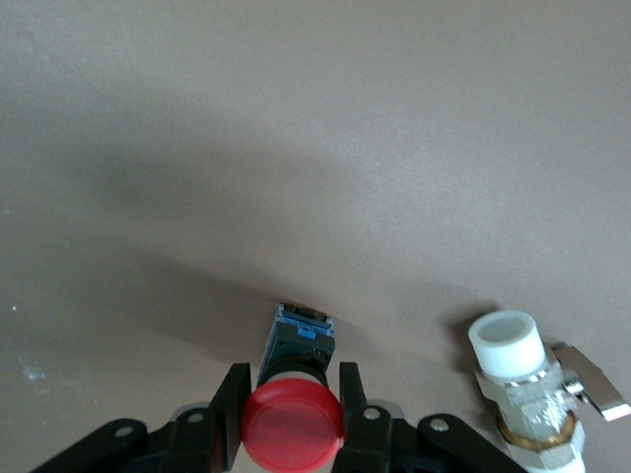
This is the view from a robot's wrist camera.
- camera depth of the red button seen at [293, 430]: 13.0 centimetres
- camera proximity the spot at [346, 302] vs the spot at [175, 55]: The spot at [175, 55]
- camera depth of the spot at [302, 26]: 18.2 centimetres
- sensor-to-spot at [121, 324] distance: 20.5 centimetres
